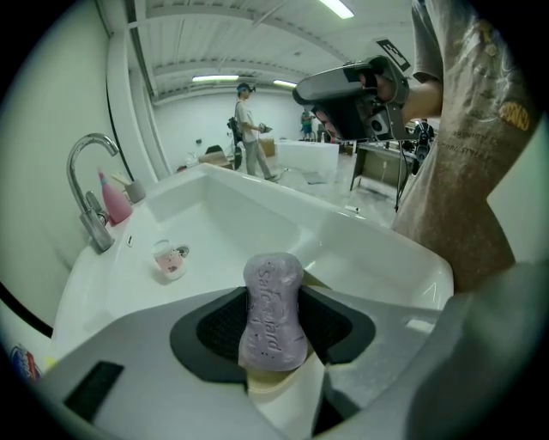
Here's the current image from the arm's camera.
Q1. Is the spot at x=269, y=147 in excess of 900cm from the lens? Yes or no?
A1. No

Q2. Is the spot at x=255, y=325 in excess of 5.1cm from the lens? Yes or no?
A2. Yes

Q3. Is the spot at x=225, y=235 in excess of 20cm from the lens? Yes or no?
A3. Yes

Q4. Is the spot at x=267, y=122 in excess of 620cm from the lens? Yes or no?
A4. No

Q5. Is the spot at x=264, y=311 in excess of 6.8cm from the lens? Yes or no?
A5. Yes

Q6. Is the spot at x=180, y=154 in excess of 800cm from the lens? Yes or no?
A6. No

